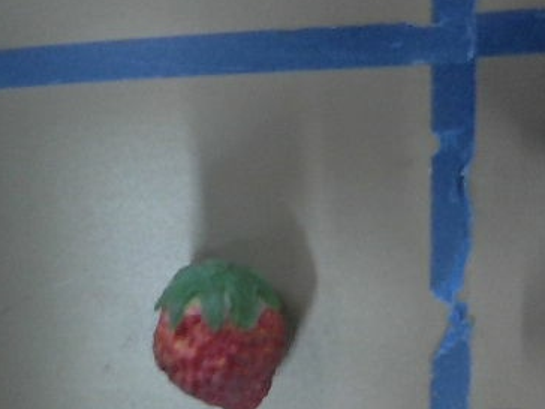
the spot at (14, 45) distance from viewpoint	17.2 cm
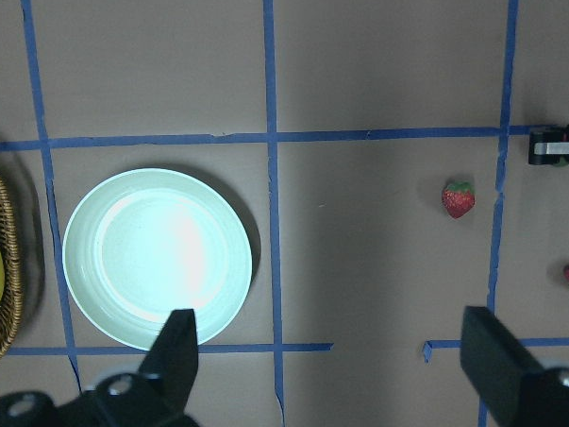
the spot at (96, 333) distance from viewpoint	50.7 cm
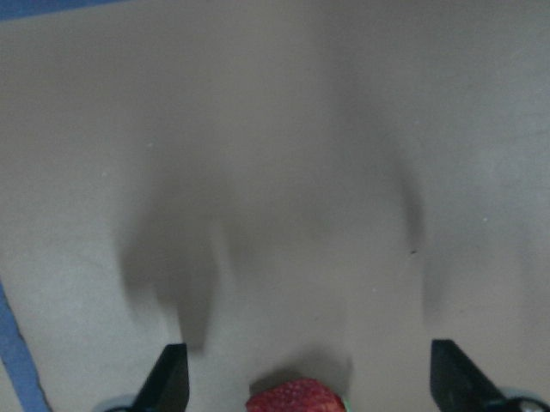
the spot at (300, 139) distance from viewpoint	13.7 cm
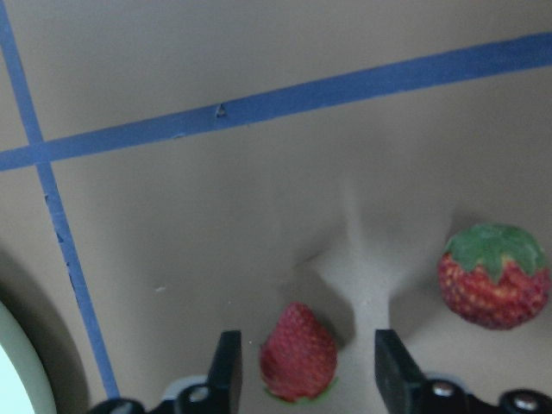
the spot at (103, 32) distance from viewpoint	16.5 cm
